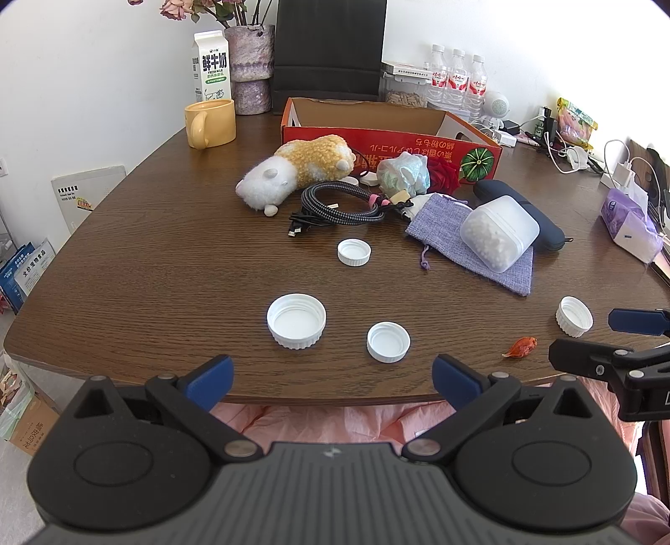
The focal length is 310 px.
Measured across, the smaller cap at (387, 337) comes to 3.0 cm.
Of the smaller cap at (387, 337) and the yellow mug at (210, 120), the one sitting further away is the yellow mug.
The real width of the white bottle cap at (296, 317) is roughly 4.1 cm.
